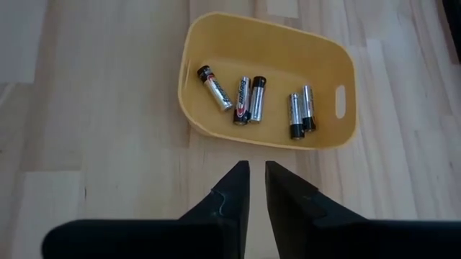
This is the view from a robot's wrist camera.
Prompt: Is the arm lined up on the yellow tray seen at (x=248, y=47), give or take 30 mm?
Response: nope

Prompt: Depth of the battery seen at (x=207, y=76) from the viewer? A rough figure will do.
Response: 232 mm

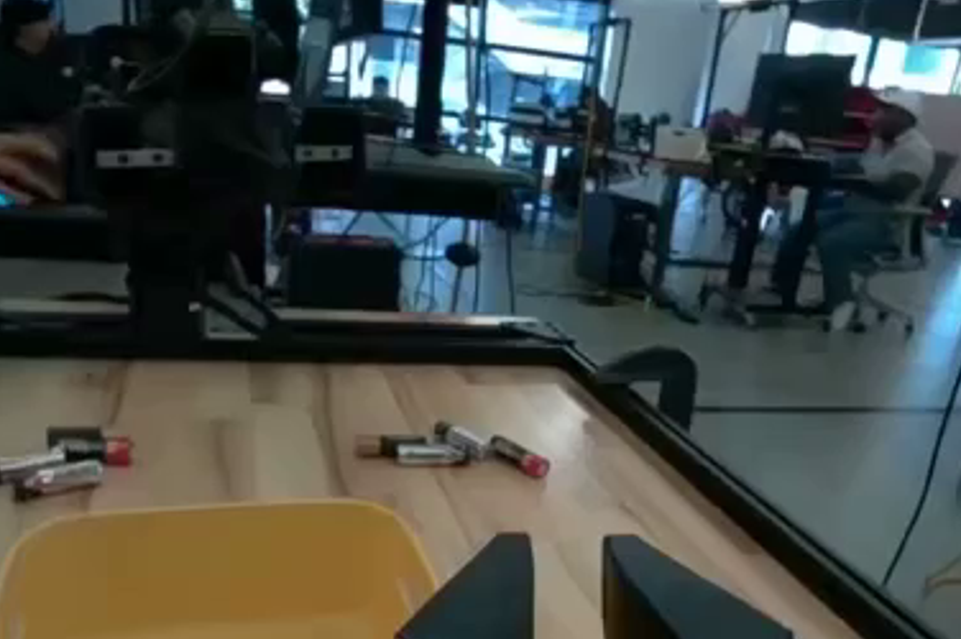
Prompt: Depth of the yellow tray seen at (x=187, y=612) from the viewer? A rough figure will do.
Response: 370 mm

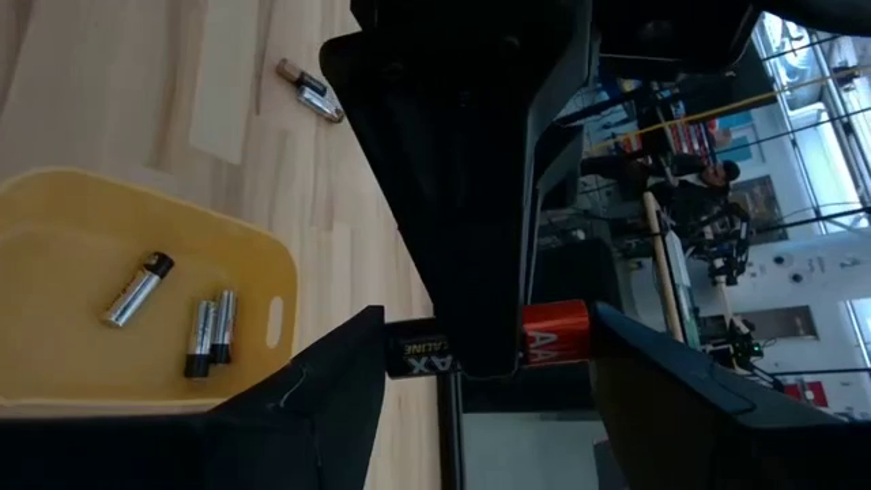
Prompt: Depth of the black AA battery seen at (x=418, y=353) from the viewer? A rough figure will do.
Response: 97 mm

